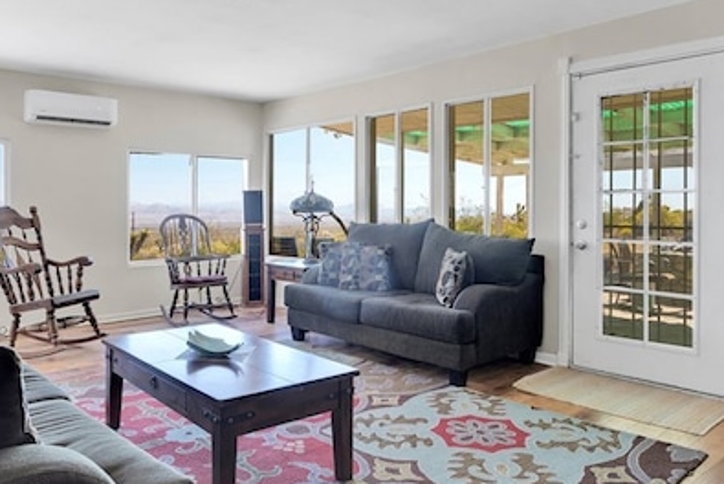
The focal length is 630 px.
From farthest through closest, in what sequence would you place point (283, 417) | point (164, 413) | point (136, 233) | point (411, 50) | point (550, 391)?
point (136, 233) > point (411, 50) > point (550, 391) > point (164, 413) > point (283, 417)

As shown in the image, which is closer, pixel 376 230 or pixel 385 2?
pixel 385 2

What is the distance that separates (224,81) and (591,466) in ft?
15.3

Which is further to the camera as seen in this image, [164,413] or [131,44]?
[131,44]

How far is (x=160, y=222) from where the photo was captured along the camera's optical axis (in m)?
6.48

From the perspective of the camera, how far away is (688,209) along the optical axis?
4.11m

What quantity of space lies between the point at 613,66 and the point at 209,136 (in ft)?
13.4

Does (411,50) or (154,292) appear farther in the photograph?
(154,292)

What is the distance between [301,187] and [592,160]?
130 inches

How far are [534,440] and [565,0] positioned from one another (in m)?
2.56

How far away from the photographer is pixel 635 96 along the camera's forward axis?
170 inches

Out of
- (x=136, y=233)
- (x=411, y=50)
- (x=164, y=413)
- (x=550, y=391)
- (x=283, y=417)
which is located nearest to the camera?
(x=283, y=417)

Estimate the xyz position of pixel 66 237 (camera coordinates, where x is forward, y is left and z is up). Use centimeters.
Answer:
(575, 281, 4)

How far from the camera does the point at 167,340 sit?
10.2ft

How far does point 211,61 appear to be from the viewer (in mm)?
5180

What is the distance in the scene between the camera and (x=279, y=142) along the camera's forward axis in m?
7.18

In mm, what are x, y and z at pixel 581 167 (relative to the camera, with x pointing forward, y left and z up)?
(4548, -1504, 511)

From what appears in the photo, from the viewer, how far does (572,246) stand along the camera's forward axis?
4610 millimetres

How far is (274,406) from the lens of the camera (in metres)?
2.40

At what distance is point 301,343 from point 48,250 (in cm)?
256

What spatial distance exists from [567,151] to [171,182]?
398 cm

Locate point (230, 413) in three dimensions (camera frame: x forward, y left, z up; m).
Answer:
(2.25, 0.48, -0.62)

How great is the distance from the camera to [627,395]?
3976mm
